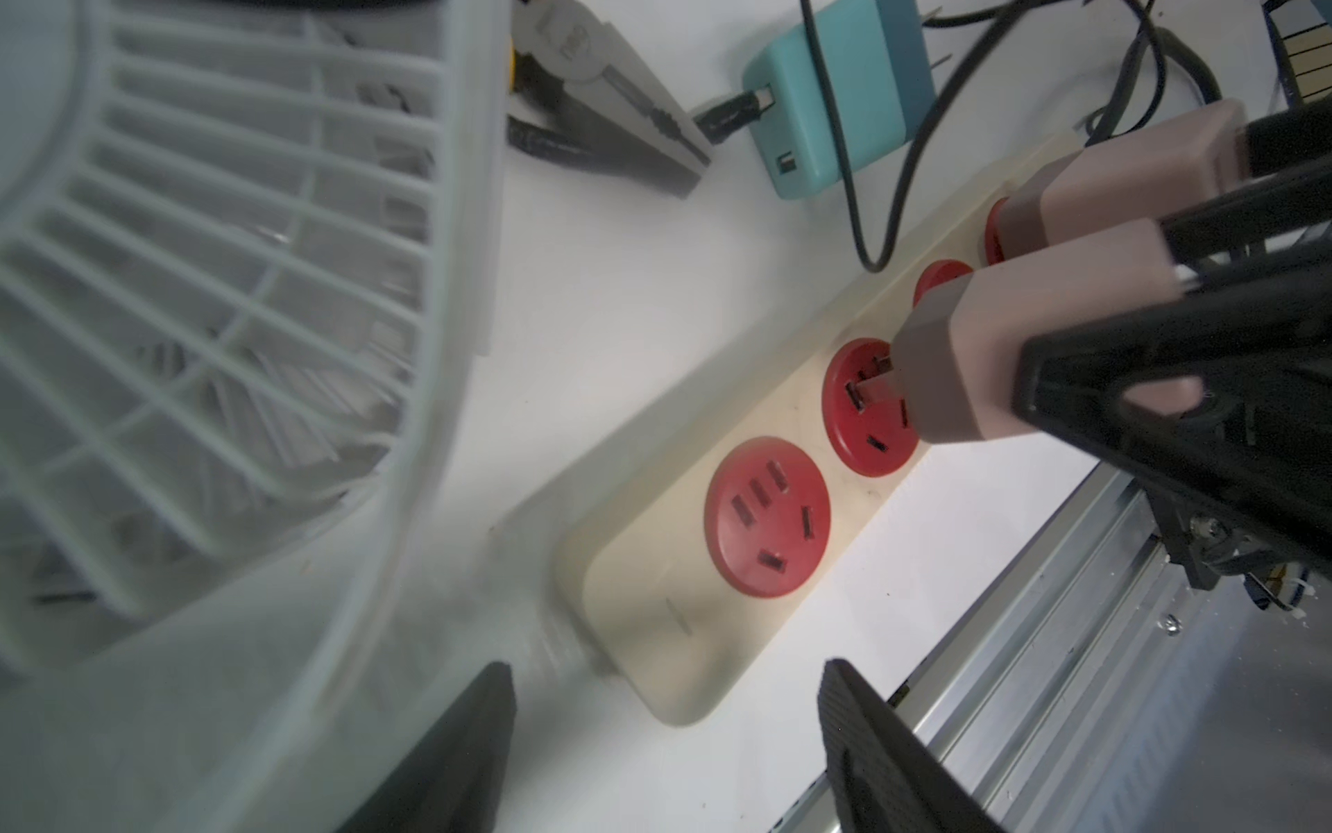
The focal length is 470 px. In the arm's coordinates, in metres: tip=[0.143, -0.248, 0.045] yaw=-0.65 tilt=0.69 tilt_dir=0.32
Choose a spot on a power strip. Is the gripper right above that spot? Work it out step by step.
Power strip: at (649, 598)
Where the gripper would land: (648, 660)
Error right in the image ≈ 0.000 m
Error up in the image ≈ 0.012 m
Image right, in the arm's axes = (cos(yaw), sin(yaw)) = (cos(-0.65), sin(-0.65)) = (0.796, -0.605)
Image up, in the arm's axes = (-sin(yaw), cos(yaw)) = (0.605, 0.796)
Move = error right * image right + error up * image up = 0.000 * (0.796, -0.605) + 0.012 * (0.605, 0.796) = (0.007, 0.010) m
New position = tip + move = (0.143, -0.248) + (0.007, 0.010) = (0.150, -0.238) m
Length of the move = sqrt(0.007^2 + 0.010^2) = 0.012 m
Lined up (within 0.02 m)? 0.012 < 0.02, so yes
